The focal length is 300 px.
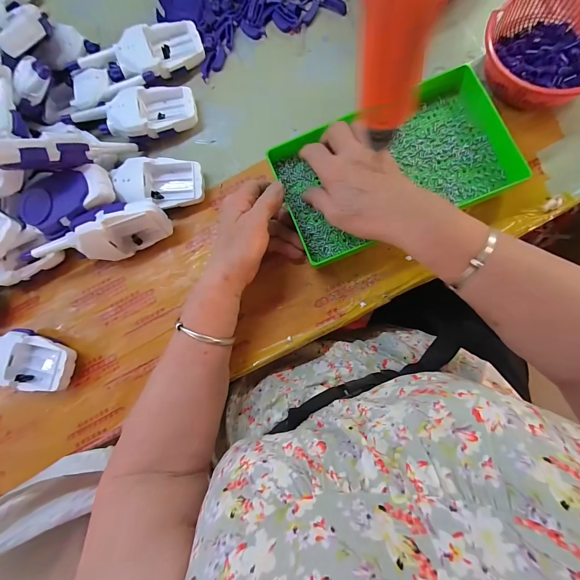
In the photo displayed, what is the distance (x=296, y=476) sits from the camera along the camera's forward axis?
186 millimetres

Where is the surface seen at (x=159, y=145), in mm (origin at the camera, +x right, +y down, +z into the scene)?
(-177, -197, 404)

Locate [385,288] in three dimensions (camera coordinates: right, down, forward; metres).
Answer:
(0.109, -0.001, 0.341)

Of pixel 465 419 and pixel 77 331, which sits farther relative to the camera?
pixel 77 331

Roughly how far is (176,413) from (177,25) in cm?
47.6

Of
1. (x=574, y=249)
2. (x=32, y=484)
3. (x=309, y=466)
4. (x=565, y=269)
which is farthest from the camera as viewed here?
(x=574, y=249)

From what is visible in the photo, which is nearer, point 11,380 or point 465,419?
point 465,419

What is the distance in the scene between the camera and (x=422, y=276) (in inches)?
12.97

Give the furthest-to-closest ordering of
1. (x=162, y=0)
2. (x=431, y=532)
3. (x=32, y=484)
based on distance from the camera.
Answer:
(x=162, y=0)
(x=32, y=484)
(x=431, y=532)

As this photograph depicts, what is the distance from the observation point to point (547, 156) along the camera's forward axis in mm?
340

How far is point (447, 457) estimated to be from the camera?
0.543ft

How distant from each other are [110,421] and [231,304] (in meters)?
0.221

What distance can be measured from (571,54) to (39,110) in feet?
2.117

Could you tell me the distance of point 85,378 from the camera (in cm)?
37.3

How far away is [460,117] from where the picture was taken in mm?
344

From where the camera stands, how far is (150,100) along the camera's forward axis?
392 mm

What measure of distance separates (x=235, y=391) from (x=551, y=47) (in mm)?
532

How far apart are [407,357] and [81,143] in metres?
0.442

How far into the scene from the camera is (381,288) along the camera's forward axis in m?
0.341

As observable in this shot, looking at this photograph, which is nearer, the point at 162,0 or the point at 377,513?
the point at 377,513

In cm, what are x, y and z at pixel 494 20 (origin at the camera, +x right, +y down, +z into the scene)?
(22.2, -29.2, 32.2)

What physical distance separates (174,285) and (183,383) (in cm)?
14.4

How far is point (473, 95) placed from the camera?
12.98 inches
